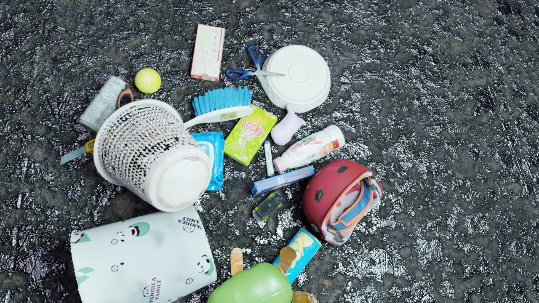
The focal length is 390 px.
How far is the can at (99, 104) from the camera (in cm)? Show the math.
Edge pixels: (121, 79), (86, 127)
True span across the view ~ 15.1 cm
Apparent span = sqrt((121 - 86)**2 + (127 - 79)**2) = 59 px
Depth = focal length * true span / apparent span = 390 * 15.1 / 59 = 99.8 cm
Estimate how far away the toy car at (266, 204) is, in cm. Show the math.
Edge pixels: (255, 218), (281, 194)
True span across the view ~ 9.2 cm
Apparent span = sqrt((281 - 255)**2 + (218 - 194)**2) = 35 px
Depth = focal length * true span / apparent span = 390 * 9.2 / 35 = 102.5 cm
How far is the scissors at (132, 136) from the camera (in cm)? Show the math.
Edge pixels: (94, 142), (183, 142)
True span across the view ~ 22.7 cm
Apparent span = 183 - 94 = 89 px
Depth = focal length * true span / apparent span = 390 * 22.7 / 89 = 99.5 cm
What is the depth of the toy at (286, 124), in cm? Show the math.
Edge pixels: (296, 114), (272, 139)
True span across the view ~ 9.3 cm
Apparent span = sqrt((296 - 272)**2 + (139 - 114)**2) = 35 px
Depth = focal length * true span / apparent span = 390 * 9.3 / 35 = 103.6 cm
